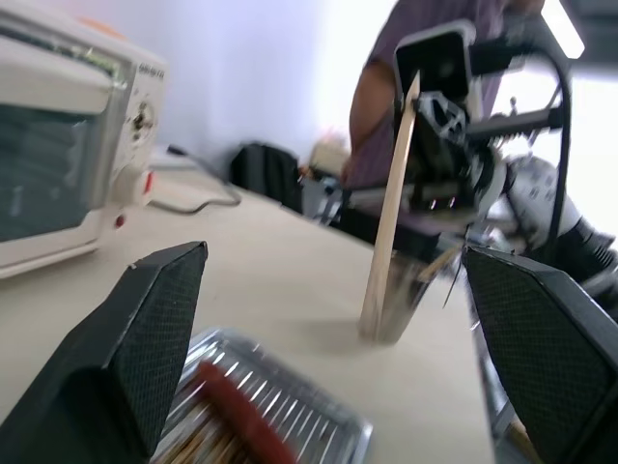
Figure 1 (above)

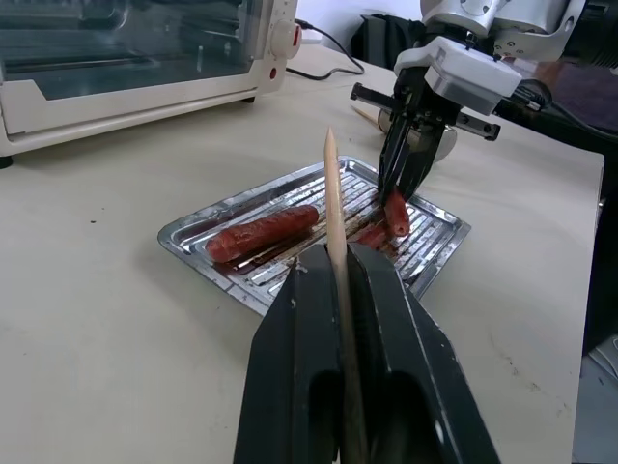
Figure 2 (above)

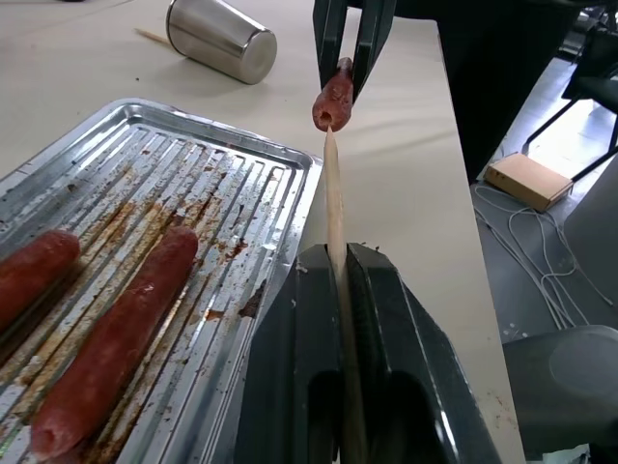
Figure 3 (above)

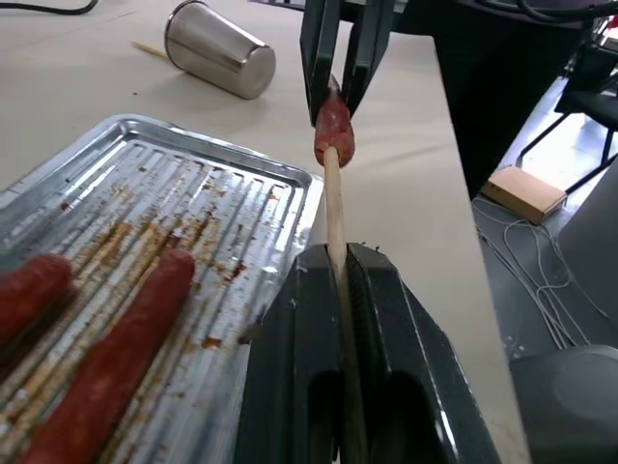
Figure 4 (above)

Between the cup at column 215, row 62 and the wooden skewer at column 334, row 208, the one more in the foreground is the wooden skewer.
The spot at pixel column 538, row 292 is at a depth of 115.5 cm.
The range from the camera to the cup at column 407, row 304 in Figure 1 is 39.0 cm.
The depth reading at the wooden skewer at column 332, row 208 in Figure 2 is 11.1 cm.
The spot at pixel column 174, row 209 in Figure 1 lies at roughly 53.7 cm from the camera.
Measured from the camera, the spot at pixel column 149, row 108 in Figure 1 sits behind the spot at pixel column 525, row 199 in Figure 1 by 7.2 cm.
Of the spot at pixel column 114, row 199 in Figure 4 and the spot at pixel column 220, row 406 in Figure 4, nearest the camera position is the spot at pixel column 220, row 406 in Figure 4.
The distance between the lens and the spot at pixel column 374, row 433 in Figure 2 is 6.4 cm.
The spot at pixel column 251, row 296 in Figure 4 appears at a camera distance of 17.3 cm.
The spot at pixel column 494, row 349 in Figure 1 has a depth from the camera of 8.4 cm.
